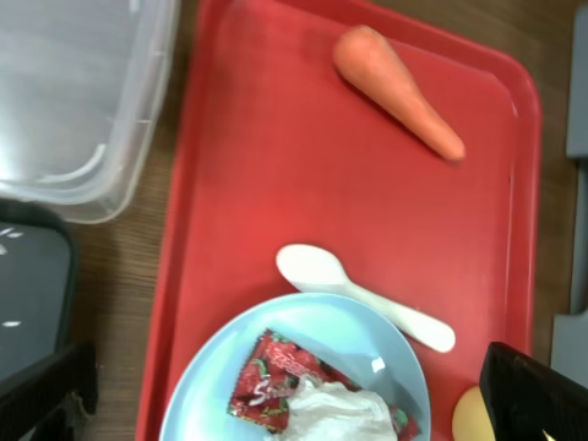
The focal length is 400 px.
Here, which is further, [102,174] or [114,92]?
[114,92]

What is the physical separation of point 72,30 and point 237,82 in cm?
10.3

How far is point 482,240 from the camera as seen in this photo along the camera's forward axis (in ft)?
1.105

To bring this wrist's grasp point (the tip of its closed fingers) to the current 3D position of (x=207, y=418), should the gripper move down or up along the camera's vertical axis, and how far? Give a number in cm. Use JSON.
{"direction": "down", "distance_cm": 9.0}

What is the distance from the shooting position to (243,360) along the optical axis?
0.254 metres

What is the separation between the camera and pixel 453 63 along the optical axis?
340mm

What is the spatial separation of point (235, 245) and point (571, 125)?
0.348 meters

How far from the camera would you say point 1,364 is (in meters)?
0.215

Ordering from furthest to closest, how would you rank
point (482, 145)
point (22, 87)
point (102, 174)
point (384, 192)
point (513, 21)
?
1. point (513, 21)
2. point (482, 145)
3. point (384, 192)
4. point (22, 87)
5. point (102, 174)

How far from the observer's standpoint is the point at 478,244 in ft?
1.101

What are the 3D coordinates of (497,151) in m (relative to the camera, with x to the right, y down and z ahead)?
(0.180, -0.061, 0.350)

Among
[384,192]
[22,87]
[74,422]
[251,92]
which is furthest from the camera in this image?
[384,192]

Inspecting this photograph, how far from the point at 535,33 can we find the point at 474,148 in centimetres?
14.8

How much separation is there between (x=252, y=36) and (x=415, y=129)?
0.455 ft

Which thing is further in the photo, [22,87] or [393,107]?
[393,107]

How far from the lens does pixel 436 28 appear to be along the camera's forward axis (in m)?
0.318

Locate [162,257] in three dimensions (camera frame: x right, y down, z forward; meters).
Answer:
(-0.079, 0.022, 0.237)

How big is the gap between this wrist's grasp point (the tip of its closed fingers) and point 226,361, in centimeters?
16.7

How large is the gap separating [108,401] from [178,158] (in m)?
0.152

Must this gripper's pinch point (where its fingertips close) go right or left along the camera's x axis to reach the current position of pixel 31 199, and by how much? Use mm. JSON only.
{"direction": "left", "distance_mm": 93}

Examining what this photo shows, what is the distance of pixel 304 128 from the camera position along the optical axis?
288mm

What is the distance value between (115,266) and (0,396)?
0.185 m

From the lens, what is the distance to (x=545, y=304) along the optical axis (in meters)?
0.360

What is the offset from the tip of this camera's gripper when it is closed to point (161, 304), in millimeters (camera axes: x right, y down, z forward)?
(-77, 16, 139)

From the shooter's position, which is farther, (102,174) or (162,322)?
(162,322)

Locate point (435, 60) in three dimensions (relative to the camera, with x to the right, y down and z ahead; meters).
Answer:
(0.119, -0.134, 0.333)

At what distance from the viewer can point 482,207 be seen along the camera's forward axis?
0.339m
